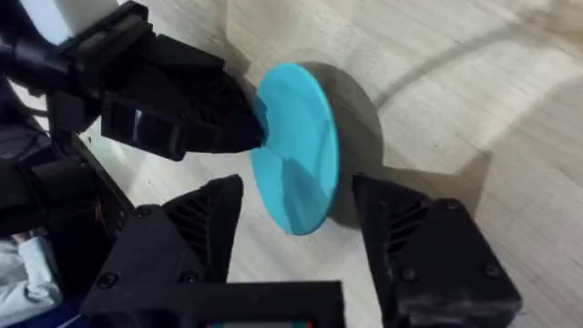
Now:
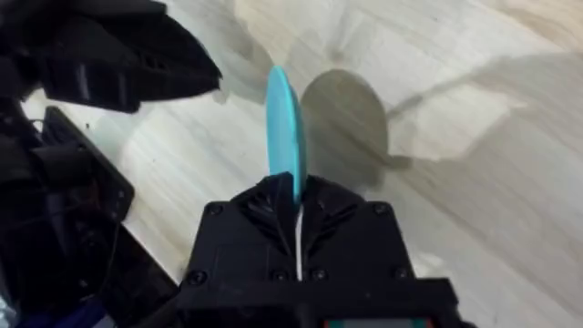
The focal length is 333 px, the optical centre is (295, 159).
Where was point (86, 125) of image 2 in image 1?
[89, 139]
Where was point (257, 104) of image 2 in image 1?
hidden
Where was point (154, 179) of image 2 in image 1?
[151, 200]
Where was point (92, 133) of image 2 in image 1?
[93, 147]
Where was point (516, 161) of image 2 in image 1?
[568, 242]
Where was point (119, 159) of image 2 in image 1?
[120, 177]
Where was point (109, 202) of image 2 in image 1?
[112, 220]
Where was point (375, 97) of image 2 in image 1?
[378, 137]
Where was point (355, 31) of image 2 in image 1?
[352, 53]
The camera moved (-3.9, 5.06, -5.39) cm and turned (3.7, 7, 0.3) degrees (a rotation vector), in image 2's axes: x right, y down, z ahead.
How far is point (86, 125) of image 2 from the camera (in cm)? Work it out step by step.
Same point in image 1: (89, 139)
Lens distortion: small
With the camera's turn undone = (89, 139) rotated by (-3.7, -7, -0.3) degrees = (28, 161)
Shift in x = 28 - 86 = -58 px
Pixels from centre = 28 - 295 = -267 px
Depth = (focal length * move right - pixels from centre * move ahead) / shift = (333 * (-3.9) - (-267) * (-5.39)) / (-58) = (-1298.7 - 1439.13) / (-58) = -2737.83 / (-58) = 47.2 cm
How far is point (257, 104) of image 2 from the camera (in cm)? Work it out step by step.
Same point in image 1: hidden, so can't triangulate
Depth: about 32.8 cm
